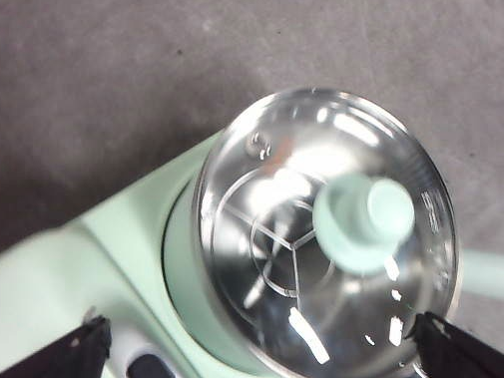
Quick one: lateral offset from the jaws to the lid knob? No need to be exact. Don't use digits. right by forty-five millimetres
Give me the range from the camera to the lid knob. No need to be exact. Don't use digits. two hundred three millimetres
